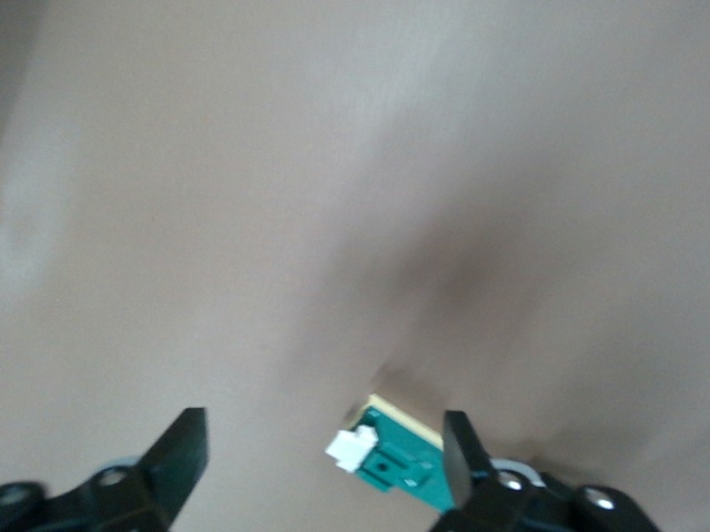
Let me know the depth of point (36, 149). I need it in centimetres. Format: JSON
=> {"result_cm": 33.6}
Along the viewing direction, how far away is point (316, 201)? I need it in centimetres. Format: JSON
=> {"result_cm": 31.6}
How far off is the load switch at (406, 466) from whoever took this picture? I need it in centimetres. Format: JSON
=> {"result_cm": 31.9}
